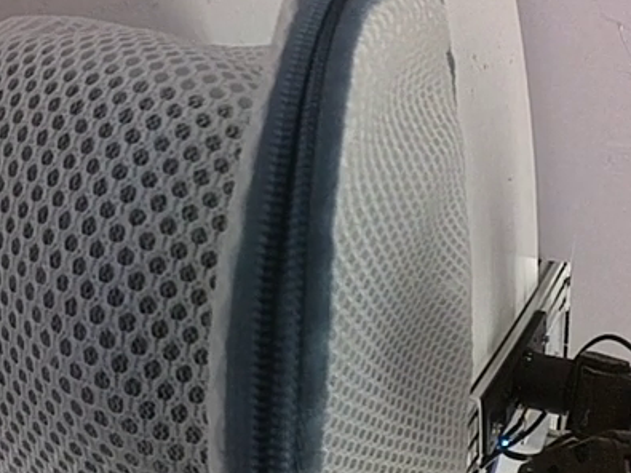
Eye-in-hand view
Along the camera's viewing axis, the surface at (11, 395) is 90 mm out.
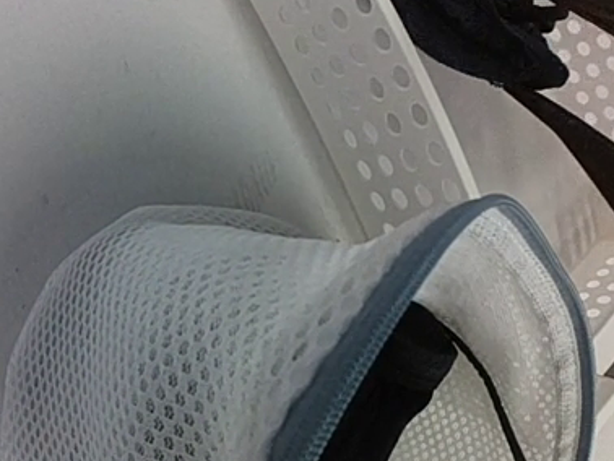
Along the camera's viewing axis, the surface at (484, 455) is 187 mm out.
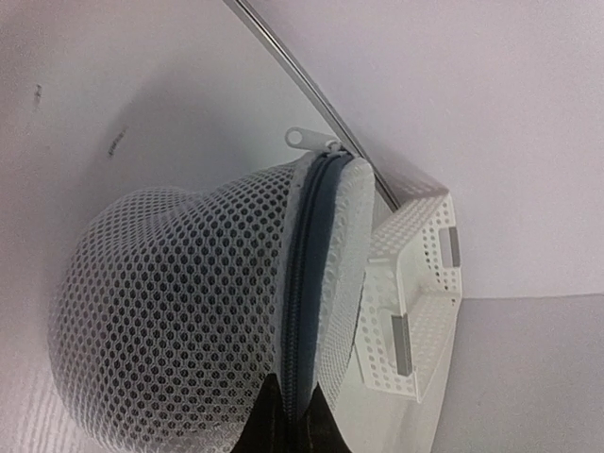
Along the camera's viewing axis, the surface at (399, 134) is 435 mm out.
